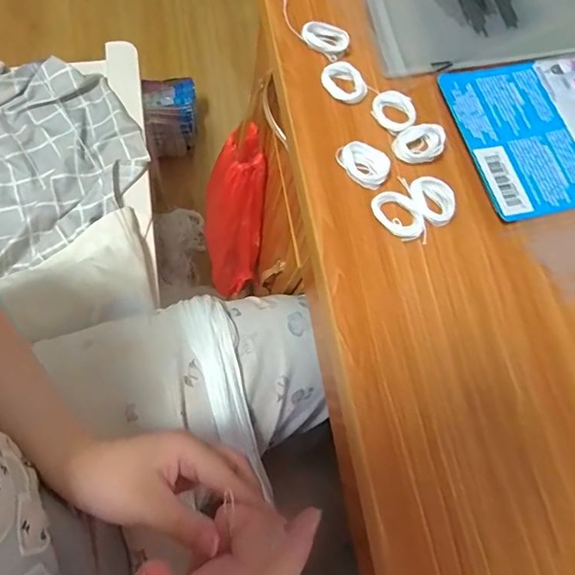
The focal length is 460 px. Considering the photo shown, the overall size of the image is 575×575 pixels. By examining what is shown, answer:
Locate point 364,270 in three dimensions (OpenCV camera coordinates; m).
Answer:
(0.048, -0.012, 0.303)

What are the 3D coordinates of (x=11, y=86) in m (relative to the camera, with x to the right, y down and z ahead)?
(-0.422, -0.307, 0.639)

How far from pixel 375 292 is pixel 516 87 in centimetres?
19.7

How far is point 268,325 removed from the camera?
0.51 metres

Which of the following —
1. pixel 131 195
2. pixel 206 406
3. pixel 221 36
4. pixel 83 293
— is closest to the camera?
pixel 206 406

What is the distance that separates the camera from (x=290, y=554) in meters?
0.25

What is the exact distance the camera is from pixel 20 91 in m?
0.65

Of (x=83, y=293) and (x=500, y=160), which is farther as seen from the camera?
(x=83, y=293)

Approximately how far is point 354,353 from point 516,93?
0.759ft

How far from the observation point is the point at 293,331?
1.686ft

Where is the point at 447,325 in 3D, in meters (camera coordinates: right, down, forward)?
(0.096, 0.022, 0.301)

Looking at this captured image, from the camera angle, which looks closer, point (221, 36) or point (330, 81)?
point (330, 81)

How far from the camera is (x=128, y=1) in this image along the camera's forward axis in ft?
4.03

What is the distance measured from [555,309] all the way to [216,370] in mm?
288

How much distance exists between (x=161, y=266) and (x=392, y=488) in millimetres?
860

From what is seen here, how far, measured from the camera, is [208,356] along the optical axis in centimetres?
46.3

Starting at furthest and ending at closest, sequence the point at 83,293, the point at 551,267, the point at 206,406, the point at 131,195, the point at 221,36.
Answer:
the point at 221,36, the point at 131,195, the point at 83,293, the point at 206,406, the point at 551,267

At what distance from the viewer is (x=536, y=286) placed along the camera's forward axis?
0.32 metres

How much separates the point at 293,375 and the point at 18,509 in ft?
0.95

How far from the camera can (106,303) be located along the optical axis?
568 millimetres

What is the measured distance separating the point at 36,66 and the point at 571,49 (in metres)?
0.69

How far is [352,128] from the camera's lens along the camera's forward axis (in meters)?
0.33

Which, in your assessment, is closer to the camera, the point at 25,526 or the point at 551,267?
the point at 25,526
